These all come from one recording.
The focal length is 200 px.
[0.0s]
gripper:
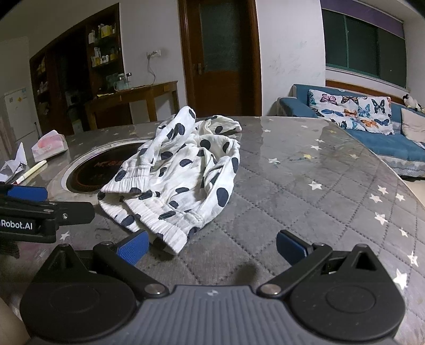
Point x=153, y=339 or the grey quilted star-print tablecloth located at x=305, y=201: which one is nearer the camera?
point x=153, y=339
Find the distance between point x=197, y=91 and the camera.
91.9 in
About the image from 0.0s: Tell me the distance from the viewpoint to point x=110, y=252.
3.1 in
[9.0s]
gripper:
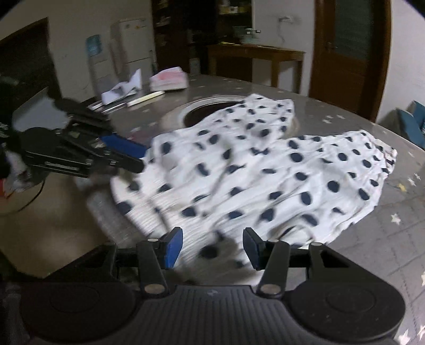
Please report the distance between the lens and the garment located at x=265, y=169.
10.8 in
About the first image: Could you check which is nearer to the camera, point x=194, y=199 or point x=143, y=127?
point x=194, y=199
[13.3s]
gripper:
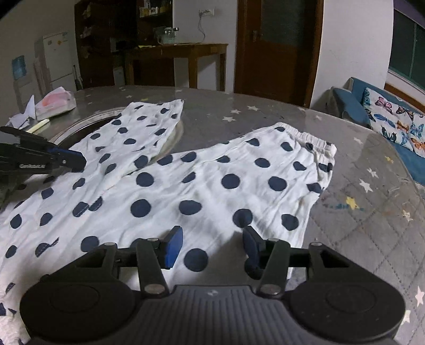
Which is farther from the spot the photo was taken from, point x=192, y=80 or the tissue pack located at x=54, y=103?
point x=192, y=80
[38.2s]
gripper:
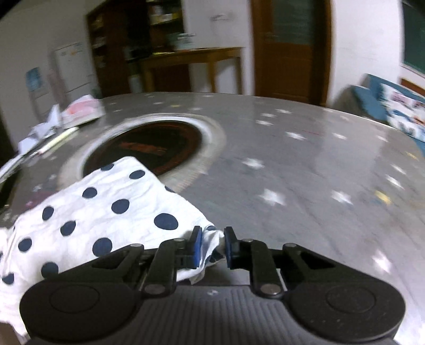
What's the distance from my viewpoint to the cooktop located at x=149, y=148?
13.2 in
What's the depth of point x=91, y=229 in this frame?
6.0 in
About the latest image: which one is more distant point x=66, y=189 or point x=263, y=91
point x=263, y=91
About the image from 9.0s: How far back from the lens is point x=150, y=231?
8.3 in
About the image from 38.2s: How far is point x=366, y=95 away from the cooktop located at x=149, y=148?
64.1 in
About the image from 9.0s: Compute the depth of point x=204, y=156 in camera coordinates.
11.5 in
